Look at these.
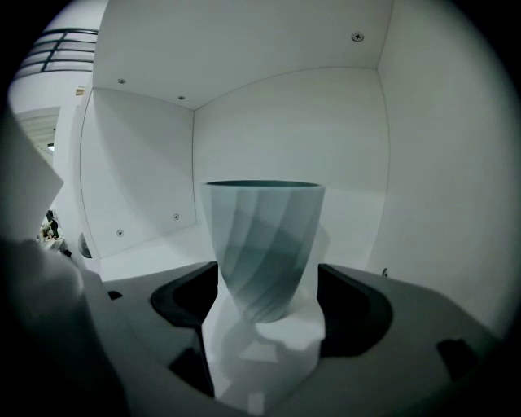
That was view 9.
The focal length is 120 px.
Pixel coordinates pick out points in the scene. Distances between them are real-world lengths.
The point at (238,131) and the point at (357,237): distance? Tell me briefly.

Roughly 25.3 cm.

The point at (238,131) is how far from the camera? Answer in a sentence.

The point at (238,131) sits about 19.6 cm away.

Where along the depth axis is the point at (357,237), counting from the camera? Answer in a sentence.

It's about 14.4 cm away.

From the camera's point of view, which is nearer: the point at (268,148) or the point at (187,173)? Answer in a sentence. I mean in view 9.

The point at (268,148) is in front.

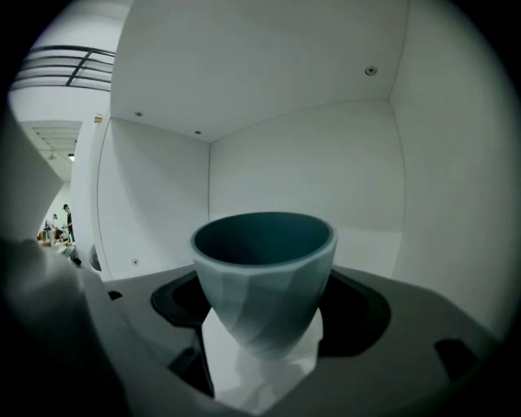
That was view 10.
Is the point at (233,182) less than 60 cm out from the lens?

yep

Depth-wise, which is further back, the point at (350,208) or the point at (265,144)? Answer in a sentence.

The point at (265,144) is further.

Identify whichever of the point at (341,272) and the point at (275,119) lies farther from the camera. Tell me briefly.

The point at (275,119), by depth.

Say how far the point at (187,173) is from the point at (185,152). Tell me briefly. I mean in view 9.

About 5.0 cm apart.

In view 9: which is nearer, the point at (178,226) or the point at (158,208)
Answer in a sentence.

The point at (158,208) is closer to the camera.

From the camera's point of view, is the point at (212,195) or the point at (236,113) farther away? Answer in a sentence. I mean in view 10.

The point at (212,195) is deeper.

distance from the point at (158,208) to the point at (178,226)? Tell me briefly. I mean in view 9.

Looks like 6.8 cm.

